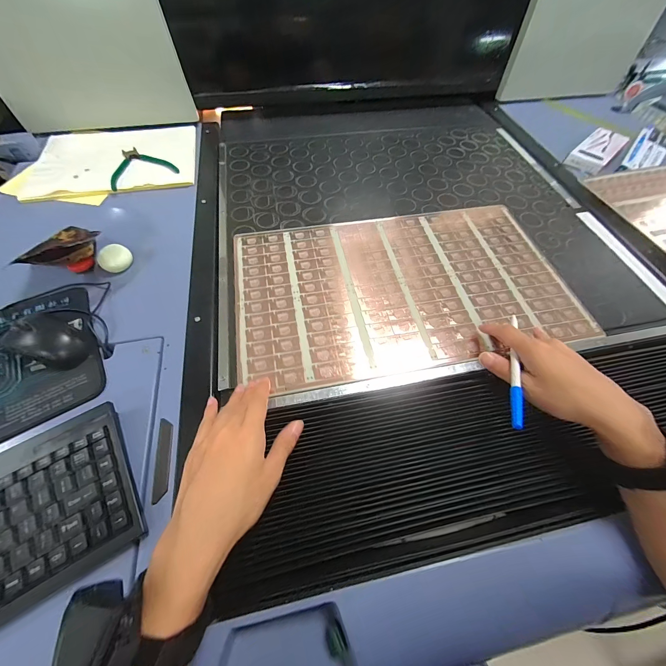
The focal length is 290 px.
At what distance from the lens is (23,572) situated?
0.25 m

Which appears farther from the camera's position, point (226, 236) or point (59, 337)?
point (226, 236)

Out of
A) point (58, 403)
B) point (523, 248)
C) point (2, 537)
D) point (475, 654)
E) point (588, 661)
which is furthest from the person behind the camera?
point (588, 661)

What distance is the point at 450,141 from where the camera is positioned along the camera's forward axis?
2.217 feet

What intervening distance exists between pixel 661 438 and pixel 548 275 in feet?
0.93

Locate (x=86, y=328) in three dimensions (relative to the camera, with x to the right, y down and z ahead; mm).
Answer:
(-334, -5, 392)

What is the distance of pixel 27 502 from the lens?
0.894ft

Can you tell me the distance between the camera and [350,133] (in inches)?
27.47

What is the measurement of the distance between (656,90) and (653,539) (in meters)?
1.53

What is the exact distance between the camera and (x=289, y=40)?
4.770 feet

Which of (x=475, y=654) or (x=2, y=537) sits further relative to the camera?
(x=475, y=654)

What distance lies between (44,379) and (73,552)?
0.21m

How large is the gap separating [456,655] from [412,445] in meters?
0.20

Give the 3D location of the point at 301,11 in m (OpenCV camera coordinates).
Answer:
(-0.152, -1.538, 1.380)

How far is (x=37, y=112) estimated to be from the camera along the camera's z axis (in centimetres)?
62.5

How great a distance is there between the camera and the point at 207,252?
48.5cm

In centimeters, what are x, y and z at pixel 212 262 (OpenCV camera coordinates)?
(-19.7, -11.6, 47.3)

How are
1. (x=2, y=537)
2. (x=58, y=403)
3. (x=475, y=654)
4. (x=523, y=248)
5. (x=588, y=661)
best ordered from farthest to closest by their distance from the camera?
(x=588, y=661), (x=523, y=248), (x=58, y=403), (x=475, y=654), (x=2, y=537)

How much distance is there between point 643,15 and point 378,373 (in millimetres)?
1034

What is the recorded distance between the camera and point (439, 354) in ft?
1.27

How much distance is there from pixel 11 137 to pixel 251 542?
897 mm

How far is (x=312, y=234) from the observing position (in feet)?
1.67

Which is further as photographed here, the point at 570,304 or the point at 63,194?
the point at 63,194
